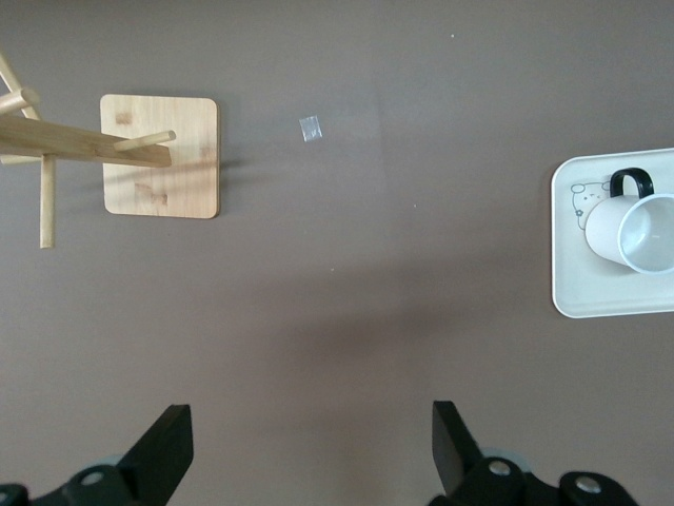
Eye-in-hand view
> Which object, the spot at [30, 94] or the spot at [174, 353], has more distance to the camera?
the spot at [174, 353]
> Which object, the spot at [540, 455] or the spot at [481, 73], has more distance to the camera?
the spot at [540, 455]
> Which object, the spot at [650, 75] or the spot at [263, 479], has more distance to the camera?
the spot at [263, 479]
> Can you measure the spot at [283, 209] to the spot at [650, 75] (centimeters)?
50.5 cm
